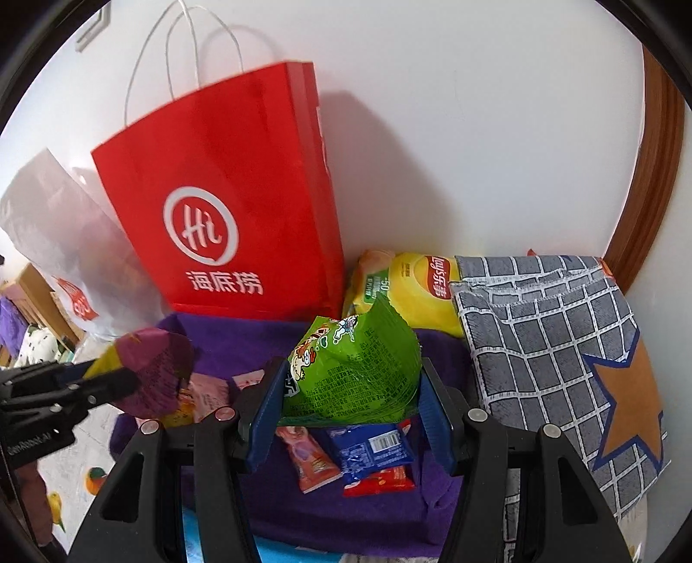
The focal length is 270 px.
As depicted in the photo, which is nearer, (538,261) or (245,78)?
(245,78)

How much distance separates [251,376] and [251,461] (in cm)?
18.1

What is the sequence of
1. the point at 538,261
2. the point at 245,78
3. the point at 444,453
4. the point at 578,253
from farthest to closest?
the point at 578,253 → the point at 538,261 → the point at 245,78 → the point at 444,453

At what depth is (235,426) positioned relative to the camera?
7.0cm

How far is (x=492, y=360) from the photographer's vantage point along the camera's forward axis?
196 mm

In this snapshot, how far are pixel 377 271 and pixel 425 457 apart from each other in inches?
7.88

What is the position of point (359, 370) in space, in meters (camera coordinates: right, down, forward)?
(0.003, 0.025, 0.087)

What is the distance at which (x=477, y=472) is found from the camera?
0.163 ft

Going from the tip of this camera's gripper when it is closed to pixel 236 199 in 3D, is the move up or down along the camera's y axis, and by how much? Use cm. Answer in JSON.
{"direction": "up", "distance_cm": 10.9}

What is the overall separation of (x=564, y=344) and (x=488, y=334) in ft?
0.374

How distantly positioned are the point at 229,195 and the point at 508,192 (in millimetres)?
307

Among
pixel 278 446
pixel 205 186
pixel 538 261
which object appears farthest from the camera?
pixel 538 261

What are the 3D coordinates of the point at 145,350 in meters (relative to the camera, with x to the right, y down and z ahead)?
(-0.132, 0.036, 0.131)

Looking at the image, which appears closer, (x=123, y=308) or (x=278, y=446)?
(x=278, y=446)

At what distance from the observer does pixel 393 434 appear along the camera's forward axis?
0.591ft

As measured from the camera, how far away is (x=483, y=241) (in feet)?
1.062

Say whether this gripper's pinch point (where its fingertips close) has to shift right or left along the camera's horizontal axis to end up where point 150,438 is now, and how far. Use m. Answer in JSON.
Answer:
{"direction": "left", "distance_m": 0.061}

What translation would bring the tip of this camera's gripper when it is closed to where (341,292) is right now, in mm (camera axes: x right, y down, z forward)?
(-12, -38, 171)

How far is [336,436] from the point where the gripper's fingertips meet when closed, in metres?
0.094

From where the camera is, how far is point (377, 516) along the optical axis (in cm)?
15.8

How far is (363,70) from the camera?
0.193m

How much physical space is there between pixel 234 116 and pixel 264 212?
78 mm

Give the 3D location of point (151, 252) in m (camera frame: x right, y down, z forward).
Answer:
(-0.220, -0.046, 0.231)

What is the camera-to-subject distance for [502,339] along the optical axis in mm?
214

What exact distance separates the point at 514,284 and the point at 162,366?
0.336 metres

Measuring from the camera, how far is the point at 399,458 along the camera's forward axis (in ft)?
0.550

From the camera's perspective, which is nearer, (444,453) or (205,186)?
(444,453)
